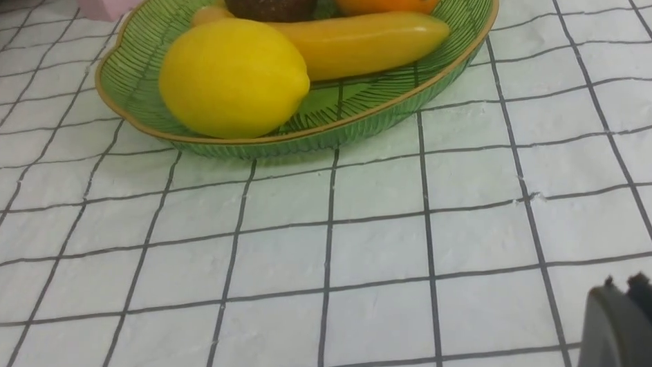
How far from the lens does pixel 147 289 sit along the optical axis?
1.005 ft

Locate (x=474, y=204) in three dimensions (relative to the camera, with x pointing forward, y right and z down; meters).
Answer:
(0.294, 0.071, 0.010)

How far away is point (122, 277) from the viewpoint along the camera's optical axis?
0.32m

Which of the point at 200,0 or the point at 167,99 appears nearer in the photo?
the point at 167,99

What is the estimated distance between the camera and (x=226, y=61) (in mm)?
333

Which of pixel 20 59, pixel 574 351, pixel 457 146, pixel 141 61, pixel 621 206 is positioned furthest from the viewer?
pixel 20 59

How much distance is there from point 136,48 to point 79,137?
69 millimetres

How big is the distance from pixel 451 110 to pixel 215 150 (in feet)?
0.43

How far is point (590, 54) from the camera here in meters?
0.36

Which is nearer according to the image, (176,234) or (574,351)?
(574,351)

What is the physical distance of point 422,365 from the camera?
0.24 metres

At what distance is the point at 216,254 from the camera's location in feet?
1.02

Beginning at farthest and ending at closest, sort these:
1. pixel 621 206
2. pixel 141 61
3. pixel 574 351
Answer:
pixel 141 61
pixel 621 206
pixel 574 351

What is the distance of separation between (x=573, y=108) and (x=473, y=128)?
0.05 meters

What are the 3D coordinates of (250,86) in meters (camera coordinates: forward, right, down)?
(0.334, -0.039, -0.051)

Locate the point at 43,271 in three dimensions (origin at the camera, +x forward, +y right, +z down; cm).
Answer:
(33.3, -14.2, 4.4)

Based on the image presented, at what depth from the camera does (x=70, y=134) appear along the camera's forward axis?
42.2 centimetres

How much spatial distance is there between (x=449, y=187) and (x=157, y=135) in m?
0.15

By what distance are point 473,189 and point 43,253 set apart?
22.5cm

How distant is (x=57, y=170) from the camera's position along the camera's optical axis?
0.40 m

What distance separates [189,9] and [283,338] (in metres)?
0.29

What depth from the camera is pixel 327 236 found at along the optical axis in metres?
0.30
